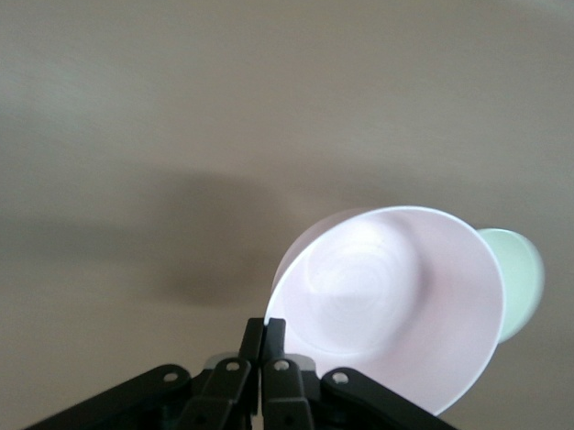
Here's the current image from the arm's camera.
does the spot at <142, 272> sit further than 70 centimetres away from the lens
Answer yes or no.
No

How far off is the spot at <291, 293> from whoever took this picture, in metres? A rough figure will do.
Approximately 0.20 metres

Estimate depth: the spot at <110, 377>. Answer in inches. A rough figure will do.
Approximately 13 inches

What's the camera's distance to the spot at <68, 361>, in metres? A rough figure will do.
Approximately 0.31 metres

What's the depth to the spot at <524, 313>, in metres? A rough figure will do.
Approximately 0.35 metres

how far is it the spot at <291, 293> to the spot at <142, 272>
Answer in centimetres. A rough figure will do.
Approximately 17 centimetres

